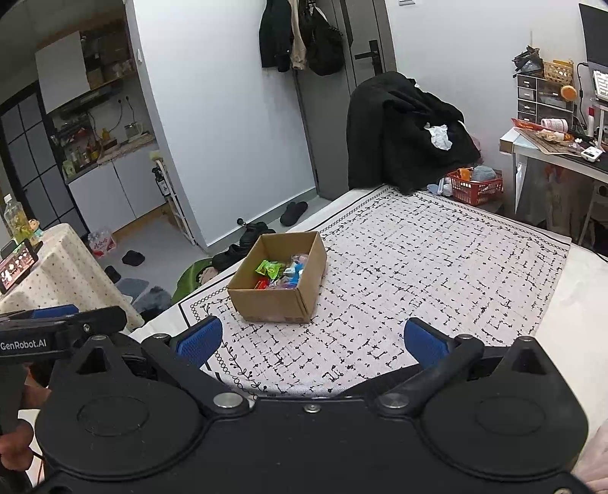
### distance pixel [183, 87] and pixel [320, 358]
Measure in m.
About 1.45 m

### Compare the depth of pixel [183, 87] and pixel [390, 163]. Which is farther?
Pixel [183, 87]

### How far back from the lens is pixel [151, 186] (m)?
About 2.29 m

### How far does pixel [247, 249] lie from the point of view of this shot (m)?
About 1.54 m

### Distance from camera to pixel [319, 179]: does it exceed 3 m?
No

